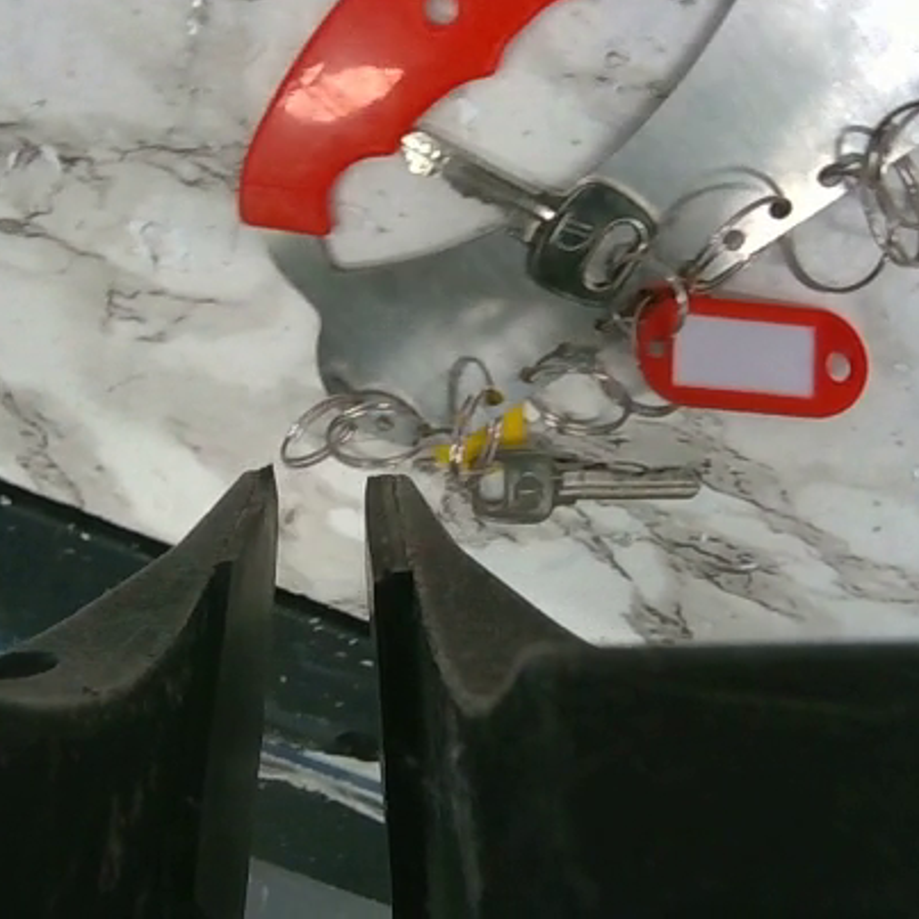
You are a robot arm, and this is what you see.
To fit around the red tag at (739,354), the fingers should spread 23mm.
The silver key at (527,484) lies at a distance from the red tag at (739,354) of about 59mm.
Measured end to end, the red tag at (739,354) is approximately 48mm.
